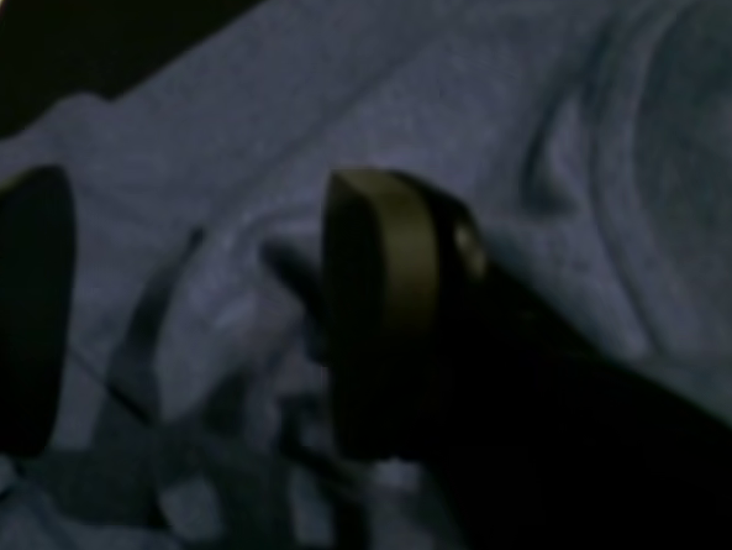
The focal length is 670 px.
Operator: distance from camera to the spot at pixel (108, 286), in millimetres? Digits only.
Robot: 223
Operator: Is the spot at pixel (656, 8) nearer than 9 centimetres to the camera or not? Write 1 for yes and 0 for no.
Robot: 0
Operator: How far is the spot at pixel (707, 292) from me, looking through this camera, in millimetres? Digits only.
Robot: 179
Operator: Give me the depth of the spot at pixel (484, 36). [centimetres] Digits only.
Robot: 23.1
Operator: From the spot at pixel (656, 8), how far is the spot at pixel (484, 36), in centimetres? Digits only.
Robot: 4.8
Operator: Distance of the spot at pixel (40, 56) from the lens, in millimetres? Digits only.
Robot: 290
